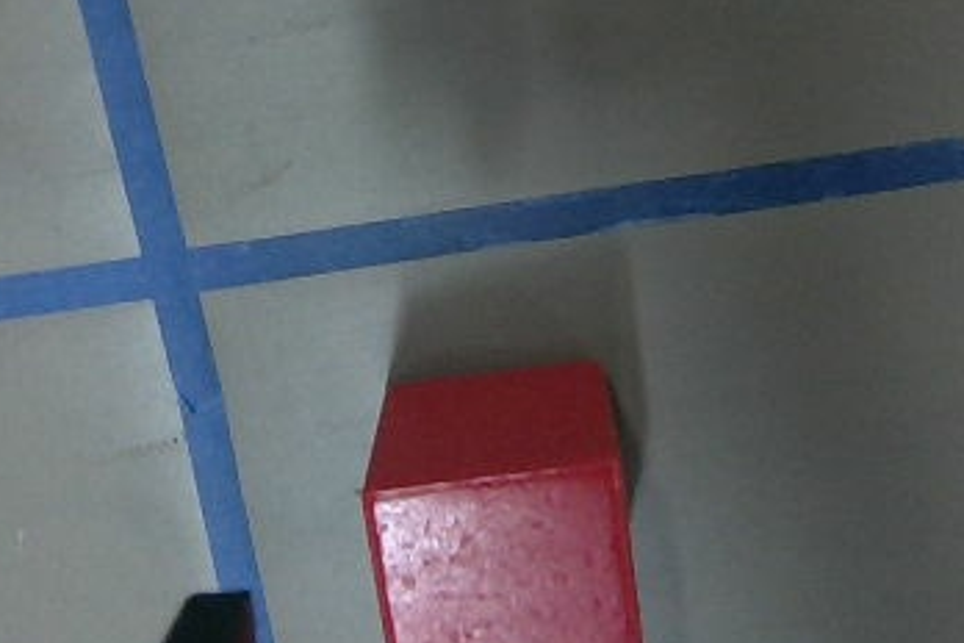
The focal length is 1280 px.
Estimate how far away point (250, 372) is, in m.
0.267
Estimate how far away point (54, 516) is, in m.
0.274
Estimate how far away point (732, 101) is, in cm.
25.5
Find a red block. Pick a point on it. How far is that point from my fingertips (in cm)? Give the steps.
Where the fingertips would meet: at (638, 611), depth ≈ 16.0 cm
Red block: at (497, 514), depth ≈ 22.3 cm
Forward = object depth - fingertip depth = 22.3 - 16.0 = 6.3 cm
Right of the fingertips ≈ -2.0 cm
Down from the fingertips ≈ 0.6 cm
Distance = √(forward² + right² + down²) = √(6.3² + (-2.0)² + 0.6²) = 6.6 cm
